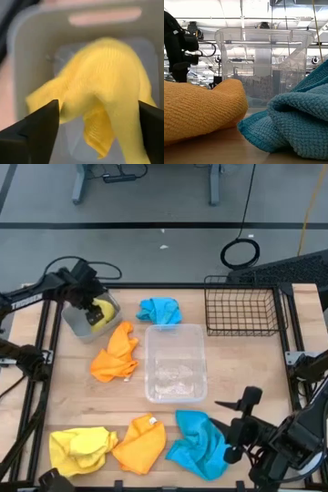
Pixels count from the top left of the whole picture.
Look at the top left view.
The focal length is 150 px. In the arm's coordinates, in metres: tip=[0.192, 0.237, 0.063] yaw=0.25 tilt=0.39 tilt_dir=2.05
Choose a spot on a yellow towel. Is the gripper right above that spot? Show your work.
Yellow towel: pixel (104, 86)
Where the gripper would land: (96, 108)
Offset right in the picture ≈ 0.005 m
Offset up in the picture ≈ 0.016 m
Picture right, in the arm's axes = (cos(yaw), sin(yaw)) = (cos(0.25), sin(0.25)) = (0.969, 0.247)
Picture up, in the arm's axes = (-sin(yaw), cos(yaw)) = (-0.247, 0.969)
Move = offset right · picture right + offset up · picture up = 0.005 · (0.969, 0.247) + 0.016 · (-0.247, 0.969) = (0.001, 0.017) m
Goal = tip + move = (0.192, 0.237) + (0.001, 0.017) = (0.193, 0.254) m
Length of the move = √(0.001² + 0.017²) = 0.017 m
Lined up (within 0.02 m)? 0.017 < 0.02, so yes
